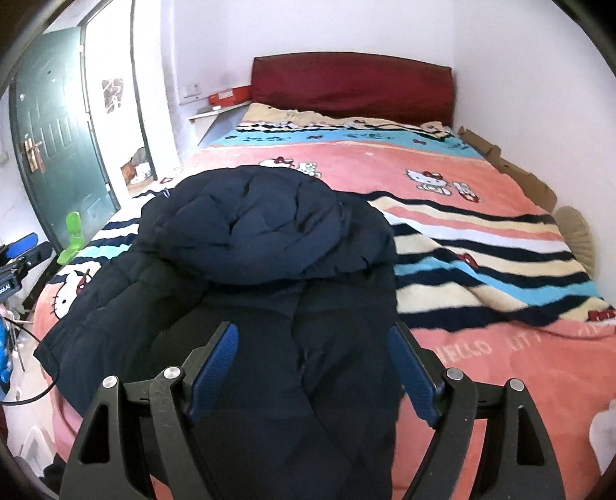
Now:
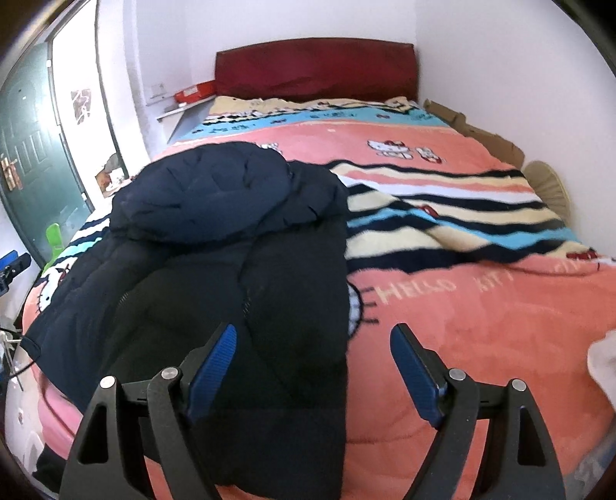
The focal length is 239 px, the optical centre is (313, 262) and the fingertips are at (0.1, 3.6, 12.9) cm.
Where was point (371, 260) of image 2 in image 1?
[418, 316]
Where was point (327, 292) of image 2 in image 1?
[384, 360]
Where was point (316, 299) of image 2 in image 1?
[375, 367]
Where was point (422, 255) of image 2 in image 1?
[464, 313]
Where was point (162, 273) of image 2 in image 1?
[200, 313]
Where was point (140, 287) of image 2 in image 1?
[177, 327]
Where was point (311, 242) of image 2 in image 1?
[364, 297]
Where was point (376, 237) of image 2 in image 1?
[422, 291]
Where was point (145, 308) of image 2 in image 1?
[182, 350]
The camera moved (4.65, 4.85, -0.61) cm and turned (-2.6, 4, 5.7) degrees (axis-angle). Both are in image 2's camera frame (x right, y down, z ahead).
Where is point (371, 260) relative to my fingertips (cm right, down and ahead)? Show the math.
In image 1: (418, 316)
Lens distortion: too large to triangulate
Estimated depth ≈ 30.1 cm
Right of the camera = (x - centre x) × depth / focal length = (371 - 313) × 30.1 / 239 = 7.3 cm
Down from the camera = (y - centre y) × depth / focal length = (260 - 262) × 30.1 / 239 = -0.3 cm
Offset = (right, down, depth) - fingertips = (7.3, -0.3, 30.1) - (0.1, 3.6, 12.9) = (7.2, -3.9, 17.2) cm
Between the fingers? no
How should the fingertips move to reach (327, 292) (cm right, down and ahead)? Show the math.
In image 1: (384, 360)
Lens distortion: too large to triangulate
Estimated depth ≈ 22.0 cm
Right of the camera = (x - centre x) × depth / focal length = (327 - 313) × 22.0 / 239 = 1.3 cm
Down from the camera = (y - centre y) × depth / focal length = (292 - 262) × 22.0 / 239 = 2.8 cm
Offset = (right, down, depth) - fingertips = (1.3, 2.8, 22.0) - (0.1, 3.6, 12.9) = (1.2, -0.8, 9.1) cm
Between the fingers? no
